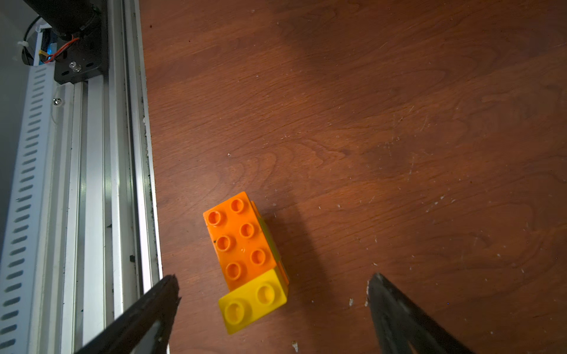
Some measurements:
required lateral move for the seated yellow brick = Left
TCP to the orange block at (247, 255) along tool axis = 2.5 centimetres
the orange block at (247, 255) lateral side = Left
